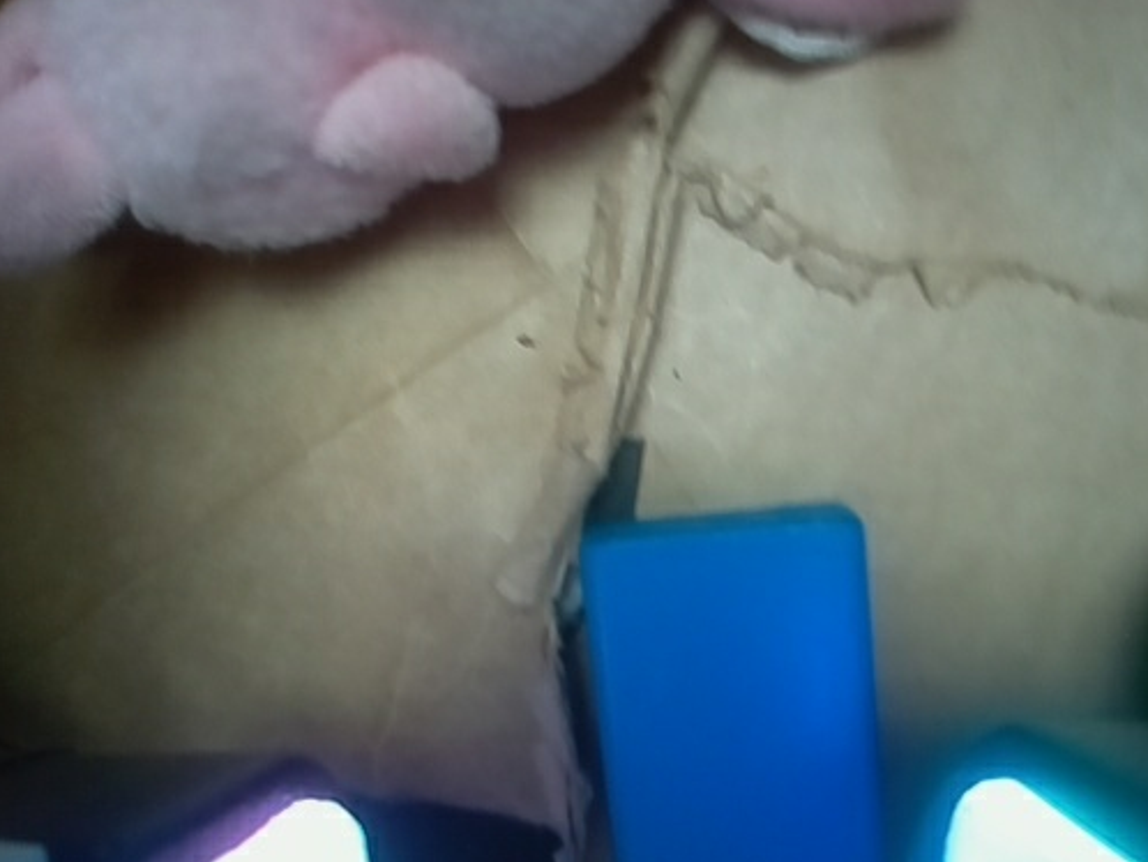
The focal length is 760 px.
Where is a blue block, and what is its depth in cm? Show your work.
Location: (729, 621)
Edge pixels: (609, 797), (878, 772)
Size in pixels = √((878 − 609)² + (797 − 772)²) = 270 px
True size ≈ 2.9 cm
Distance = focal length × true size ÷ size in pixels = 760 × 2.9 ÷ 270 = 8.2 cm
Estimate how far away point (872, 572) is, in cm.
9.2
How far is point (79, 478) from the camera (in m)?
0.100
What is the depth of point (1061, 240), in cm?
8.4
